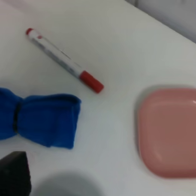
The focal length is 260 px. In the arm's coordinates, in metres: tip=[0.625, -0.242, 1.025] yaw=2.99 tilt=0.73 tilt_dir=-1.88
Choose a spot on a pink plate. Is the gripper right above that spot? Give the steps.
Pink plate: at (181, 131)
Going straight down, the gripper lands at: (104, 182)
Gap right in the picture ≈ 0.114 m
Gap up in the picture ≈ 0.075 m
Picture right, in the arm's axes = (cos(yaw), sin(yaw)) = (cos(2.99), sin(2.99)) = (-0.989, 0.151)
Picture up, in the arm's axes = (-sin(yaw), cos(yaw)) = (-0.151, -0.989)
Move = gap right · picture right + gap up · picture up = 0.114 · (-0.989, 0.151) + 0.075 · (-0.151, -0.989) = (-0.124, -0.057) m
Target = tip + move = (0.625, -0.242) + (-0.124, -0.057) = (0.501, -0.299) m
Length of the move = √((-0.124)² + (-0.057)²) = 0.136 m
Lined up (within 0.02 m)? 0.136 ≥ 0.02, so no
